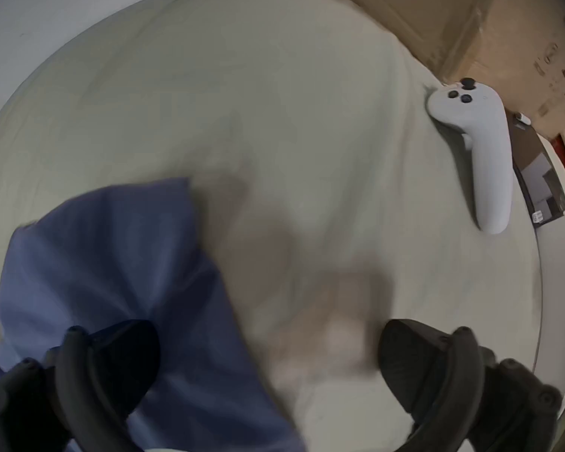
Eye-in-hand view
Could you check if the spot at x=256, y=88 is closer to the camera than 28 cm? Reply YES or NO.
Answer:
YES
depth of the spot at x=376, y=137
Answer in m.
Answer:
Looks like 0.112 m.
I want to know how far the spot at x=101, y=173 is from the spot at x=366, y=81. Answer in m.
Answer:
I'd say 0.196 m.
